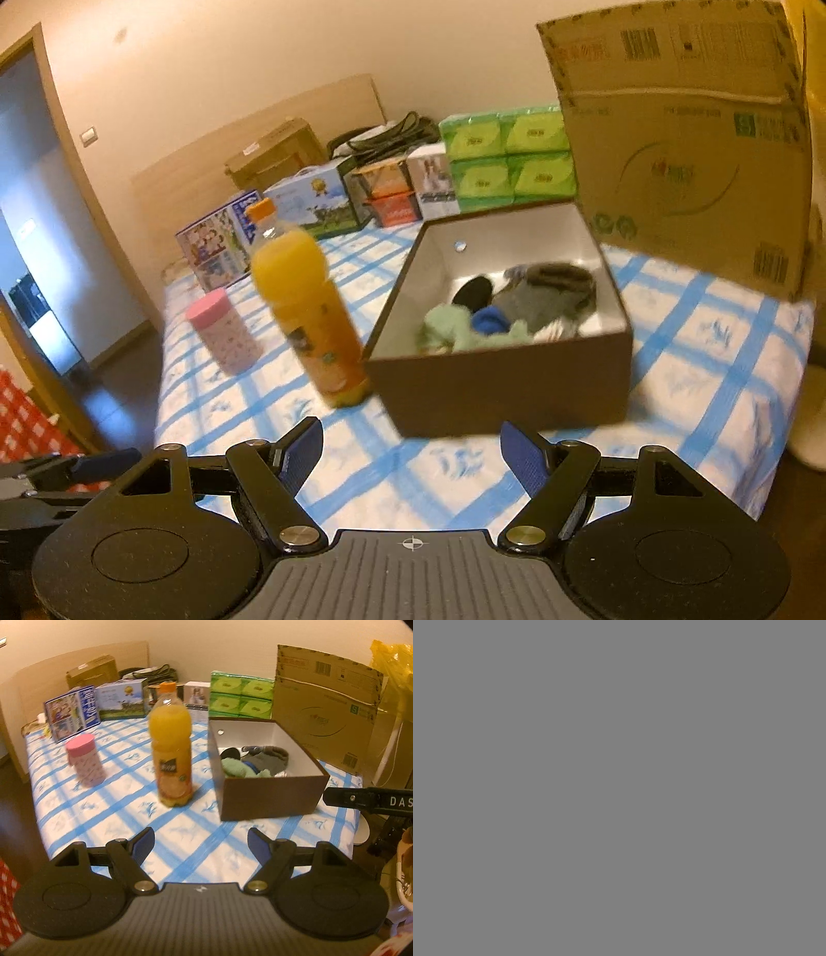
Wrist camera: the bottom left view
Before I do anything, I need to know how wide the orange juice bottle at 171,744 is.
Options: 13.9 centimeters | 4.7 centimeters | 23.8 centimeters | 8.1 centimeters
8.1 centimeters
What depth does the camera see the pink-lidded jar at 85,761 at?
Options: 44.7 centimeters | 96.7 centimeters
44.7 centimeters
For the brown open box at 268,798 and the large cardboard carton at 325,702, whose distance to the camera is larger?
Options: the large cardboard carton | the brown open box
the large cardboard carton
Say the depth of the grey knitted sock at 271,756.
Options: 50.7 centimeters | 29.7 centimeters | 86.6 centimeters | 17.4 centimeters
50.7 centimeters
